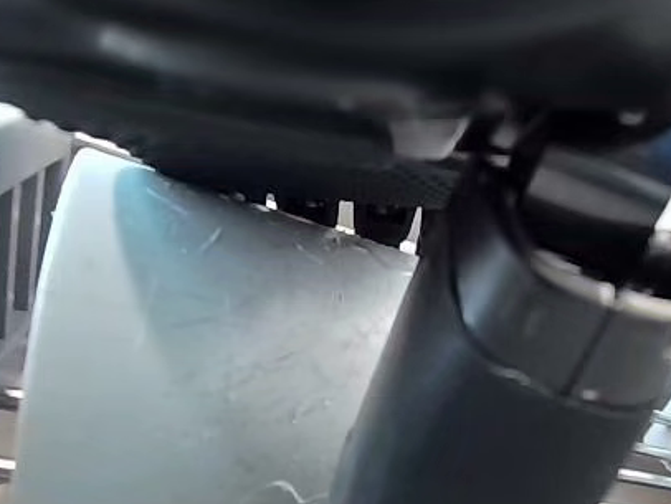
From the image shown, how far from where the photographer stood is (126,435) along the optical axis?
0.264 feet

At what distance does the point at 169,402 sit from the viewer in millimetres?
81

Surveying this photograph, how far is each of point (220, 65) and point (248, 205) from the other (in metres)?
0.05

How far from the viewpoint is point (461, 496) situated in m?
0.06

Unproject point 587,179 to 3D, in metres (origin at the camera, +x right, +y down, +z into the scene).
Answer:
(0.028, -0.008, 0.055)

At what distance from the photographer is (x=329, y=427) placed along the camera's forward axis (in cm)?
8.4

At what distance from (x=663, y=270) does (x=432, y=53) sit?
38 mm

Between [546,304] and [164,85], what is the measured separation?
0.04 meters

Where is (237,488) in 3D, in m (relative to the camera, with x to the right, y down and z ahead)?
(-0.017, 0.040, 0.082)

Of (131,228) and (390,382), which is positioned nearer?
(390,382)

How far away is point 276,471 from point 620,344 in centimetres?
5.9

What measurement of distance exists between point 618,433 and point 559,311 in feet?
0.07

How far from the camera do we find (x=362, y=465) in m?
0.07

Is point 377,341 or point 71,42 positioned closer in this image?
point 71,42

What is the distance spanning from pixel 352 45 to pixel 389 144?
0.043ft

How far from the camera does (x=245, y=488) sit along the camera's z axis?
8.2cm

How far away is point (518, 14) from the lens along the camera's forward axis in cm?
4.6

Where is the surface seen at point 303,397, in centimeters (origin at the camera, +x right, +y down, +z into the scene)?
(-0.6, 2.5, 8.4)

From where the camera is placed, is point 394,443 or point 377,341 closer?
point 394,443

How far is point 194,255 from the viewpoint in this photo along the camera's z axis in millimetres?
89

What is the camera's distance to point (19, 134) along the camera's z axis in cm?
13.5
